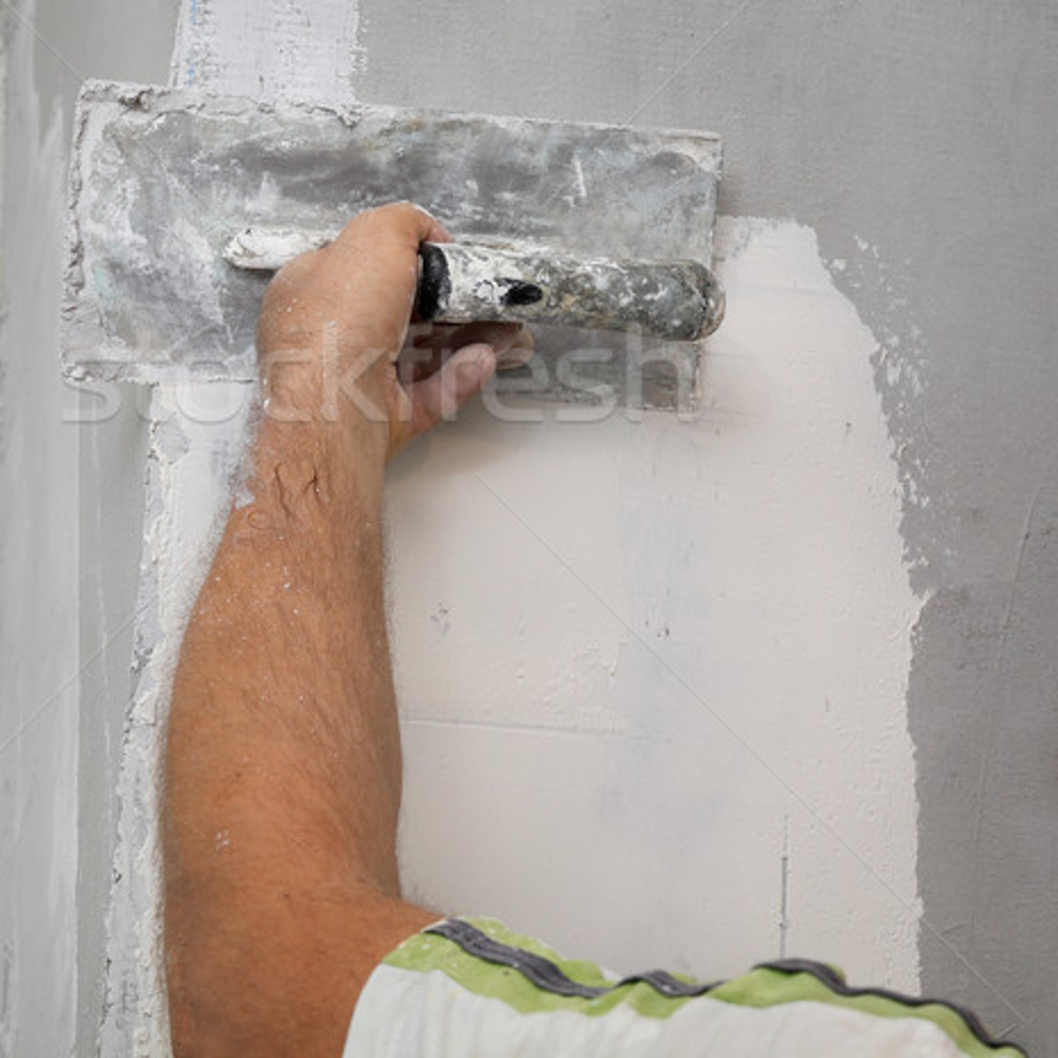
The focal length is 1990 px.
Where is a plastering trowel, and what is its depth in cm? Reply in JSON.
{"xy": [328, 164], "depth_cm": 83.5}
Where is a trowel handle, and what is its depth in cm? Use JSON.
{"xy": [565, 292], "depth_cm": 79.9}
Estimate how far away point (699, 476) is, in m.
0.852
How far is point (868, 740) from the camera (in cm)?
83.8
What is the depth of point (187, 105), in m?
0.831
